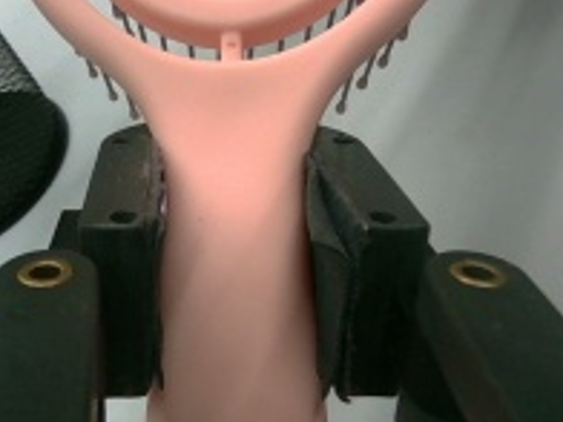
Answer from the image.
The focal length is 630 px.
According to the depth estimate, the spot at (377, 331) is 8 centimetres from the camera.
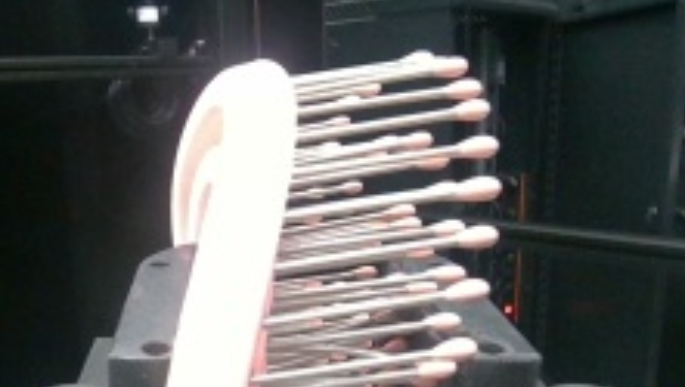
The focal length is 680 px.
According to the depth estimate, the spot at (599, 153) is 169 centimetres from the camera.
